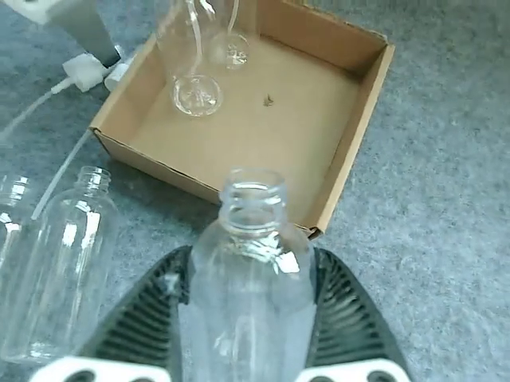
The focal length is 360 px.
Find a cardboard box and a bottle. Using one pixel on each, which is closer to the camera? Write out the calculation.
Cardboard box: pixel (319, 65), depth ≈ 29.3 cm
Bottle: pixel (57, 306), depth ≈ 21.7 cm
Depths: 21.7 < 29.3
Closer to the camera: bottle
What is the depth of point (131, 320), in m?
0.087
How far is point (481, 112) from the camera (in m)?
0.298
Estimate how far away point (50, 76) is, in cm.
26.8
